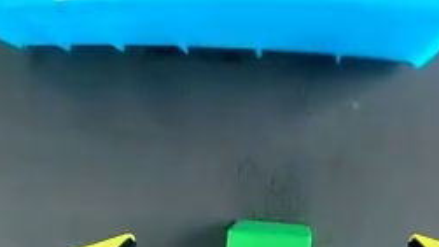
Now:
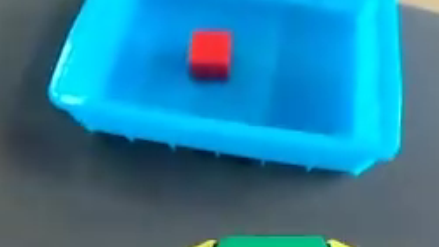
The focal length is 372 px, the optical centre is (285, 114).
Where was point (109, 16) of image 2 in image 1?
out of view
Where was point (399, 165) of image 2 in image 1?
out of view
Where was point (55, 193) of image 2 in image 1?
out of view
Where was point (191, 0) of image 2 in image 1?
out of view
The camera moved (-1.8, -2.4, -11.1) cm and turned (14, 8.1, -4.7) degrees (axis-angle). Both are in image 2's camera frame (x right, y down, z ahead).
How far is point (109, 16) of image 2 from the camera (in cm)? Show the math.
Match in image 1: out of view, so can't triangulate
Depth ≈ 26.3 cm
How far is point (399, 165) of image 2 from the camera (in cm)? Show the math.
Match in image 1: out of view, so can't triangulate
Depth ≈ 28.8 cm
